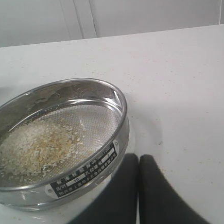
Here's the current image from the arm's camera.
1. Measure the sideways offset of the sieve @ [51, 142] from the jaws.
11.4 centimeters left
2. What's the depth to the sieve @ [51, 142]?
34.4 centimeters
